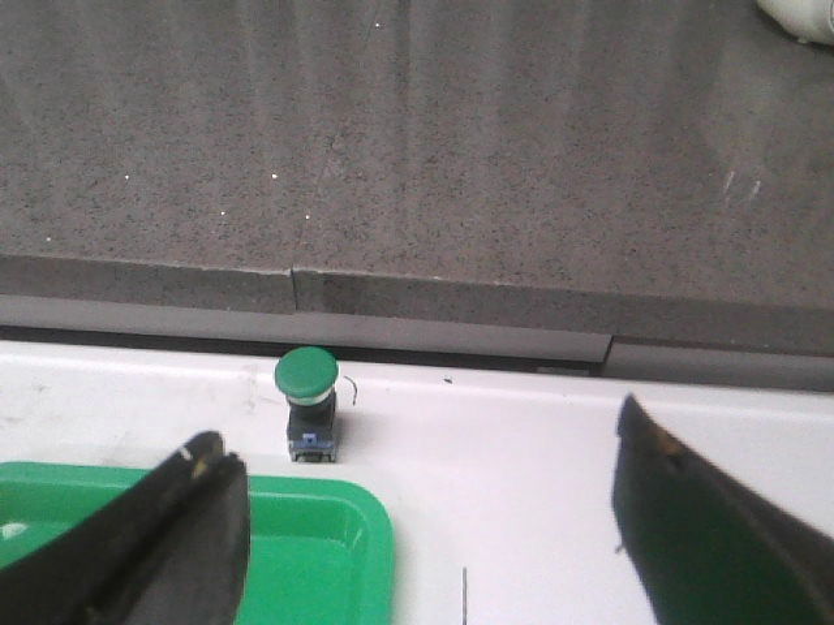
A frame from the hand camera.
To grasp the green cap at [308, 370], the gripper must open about 3.6cm.
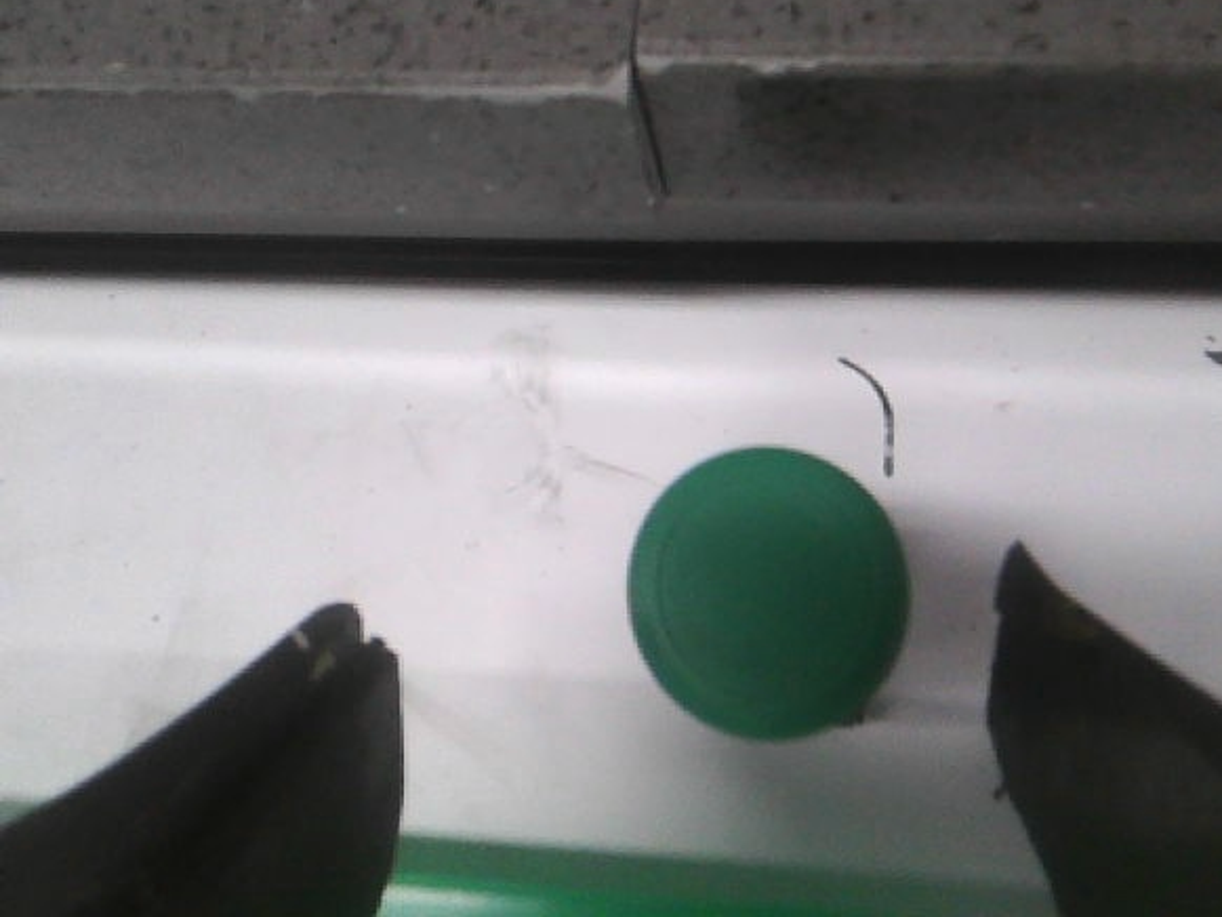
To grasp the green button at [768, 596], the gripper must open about 3.7cm.
